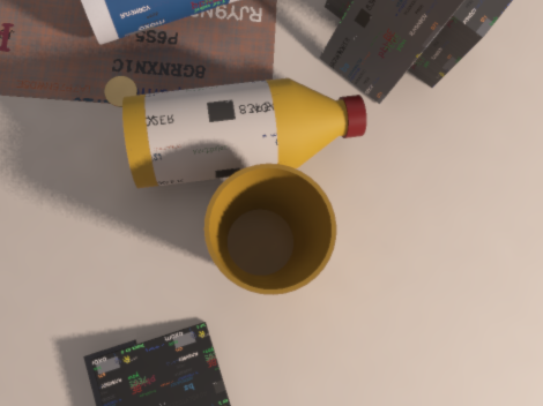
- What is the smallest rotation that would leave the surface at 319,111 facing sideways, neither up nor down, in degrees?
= 59
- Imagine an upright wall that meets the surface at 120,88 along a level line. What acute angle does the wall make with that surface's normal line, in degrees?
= 0
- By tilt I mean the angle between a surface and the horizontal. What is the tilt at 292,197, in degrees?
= 81
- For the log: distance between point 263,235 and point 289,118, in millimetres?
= 94
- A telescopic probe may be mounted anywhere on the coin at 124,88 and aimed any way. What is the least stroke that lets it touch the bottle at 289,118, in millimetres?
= 20
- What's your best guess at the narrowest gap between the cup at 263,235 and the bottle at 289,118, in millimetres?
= 13
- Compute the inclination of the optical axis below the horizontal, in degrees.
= 78
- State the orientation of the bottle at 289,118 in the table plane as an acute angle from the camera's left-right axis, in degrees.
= 9
